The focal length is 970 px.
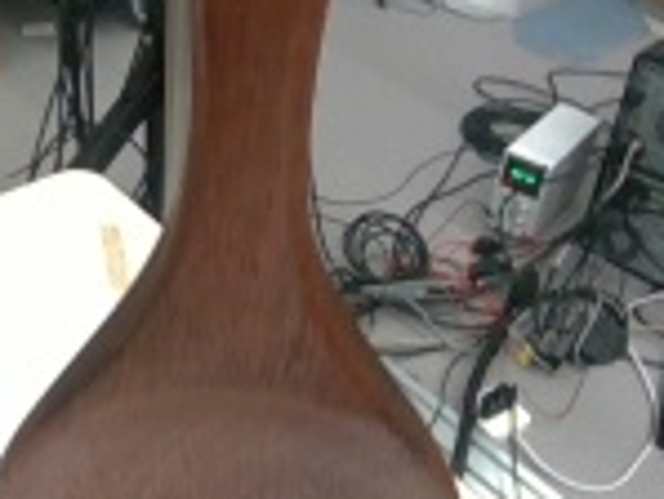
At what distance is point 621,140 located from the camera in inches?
62.25

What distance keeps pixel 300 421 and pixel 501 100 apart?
203.1cm

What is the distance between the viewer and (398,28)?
231.9 centimetres

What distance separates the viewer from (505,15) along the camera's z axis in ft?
7.960

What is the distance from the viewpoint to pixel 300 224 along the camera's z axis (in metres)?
0.111

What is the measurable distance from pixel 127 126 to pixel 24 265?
0.779 meters

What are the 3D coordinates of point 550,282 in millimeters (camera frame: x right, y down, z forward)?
(327, 51, 1590)

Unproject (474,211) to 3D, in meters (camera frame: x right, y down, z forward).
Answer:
(0.237, -0.066, 1.764)

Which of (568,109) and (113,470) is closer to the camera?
(113,470)

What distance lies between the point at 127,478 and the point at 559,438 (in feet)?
4.333

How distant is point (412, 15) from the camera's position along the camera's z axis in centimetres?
238.3

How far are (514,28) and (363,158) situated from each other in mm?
701

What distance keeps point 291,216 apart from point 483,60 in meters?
2.192

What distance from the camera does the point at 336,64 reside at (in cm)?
214.9

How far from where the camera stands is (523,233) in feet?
5.432

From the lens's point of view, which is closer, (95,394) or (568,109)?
(95,394)

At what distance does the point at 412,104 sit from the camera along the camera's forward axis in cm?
204.3

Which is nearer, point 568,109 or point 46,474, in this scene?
point 46,474

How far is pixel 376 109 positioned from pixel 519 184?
18.75 inches

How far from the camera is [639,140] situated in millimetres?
1562

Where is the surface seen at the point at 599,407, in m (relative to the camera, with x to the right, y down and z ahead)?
(0.361, 0.220, 1.440)
